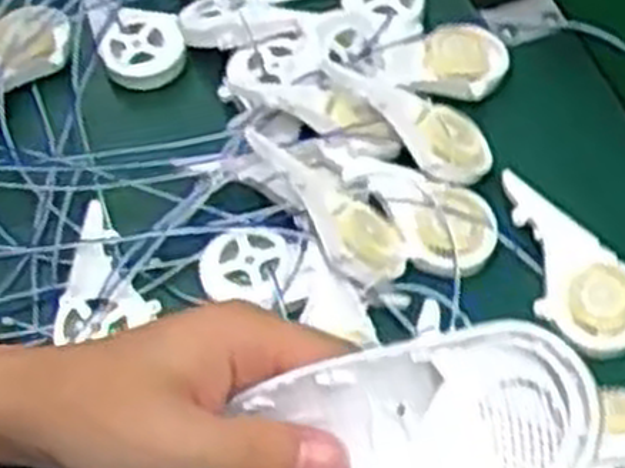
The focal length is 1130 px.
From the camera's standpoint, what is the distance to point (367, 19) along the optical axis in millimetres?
598

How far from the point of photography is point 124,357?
37.3cm

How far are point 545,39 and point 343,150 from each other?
0.483ft

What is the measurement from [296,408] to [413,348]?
0.201 ft

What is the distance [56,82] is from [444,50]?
0.680 ft

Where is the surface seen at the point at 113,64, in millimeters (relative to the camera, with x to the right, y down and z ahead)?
(-104, -89, 590)

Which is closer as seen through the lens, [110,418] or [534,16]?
[110,418]

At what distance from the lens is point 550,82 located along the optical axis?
1.985 ft

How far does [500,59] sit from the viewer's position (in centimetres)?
59.9

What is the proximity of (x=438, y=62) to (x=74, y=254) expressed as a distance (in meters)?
0.214

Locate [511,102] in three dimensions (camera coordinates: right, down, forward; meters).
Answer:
(0.104, -0.069, 0.595)

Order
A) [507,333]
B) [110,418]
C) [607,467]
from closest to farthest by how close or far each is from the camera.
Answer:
[507,333] → [110,418] → [607,467]

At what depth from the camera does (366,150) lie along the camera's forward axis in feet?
1.806

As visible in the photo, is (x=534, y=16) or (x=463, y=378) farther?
(x=534, y=16)

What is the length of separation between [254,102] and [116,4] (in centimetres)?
11.5

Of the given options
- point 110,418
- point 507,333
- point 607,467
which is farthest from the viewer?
point 607,467

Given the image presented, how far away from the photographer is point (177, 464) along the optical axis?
1.180 ft

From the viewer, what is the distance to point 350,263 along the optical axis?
50.4 cm

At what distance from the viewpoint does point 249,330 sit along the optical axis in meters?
0.371

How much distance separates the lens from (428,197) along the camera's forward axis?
53.7cm

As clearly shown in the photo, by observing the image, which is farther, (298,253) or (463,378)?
(298,253)

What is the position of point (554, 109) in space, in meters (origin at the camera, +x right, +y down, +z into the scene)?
(0.127, -0.066, 0.597)

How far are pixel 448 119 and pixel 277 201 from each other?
0.098 metres
